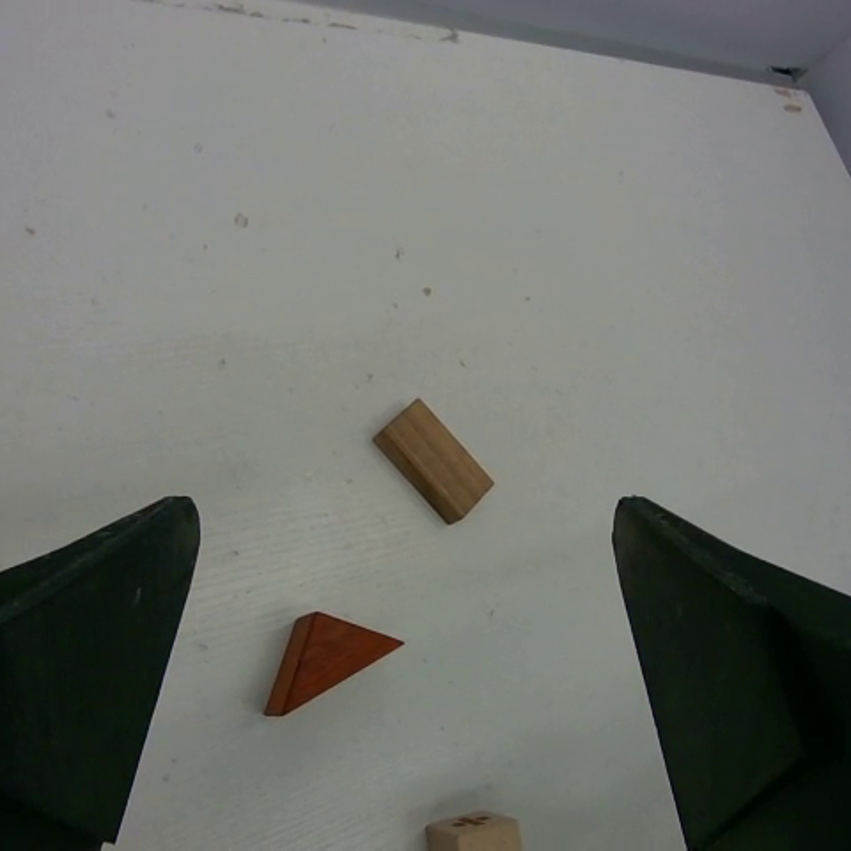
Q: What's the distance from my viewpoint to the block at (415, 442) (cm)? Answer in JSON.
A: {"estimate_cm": 34.9}
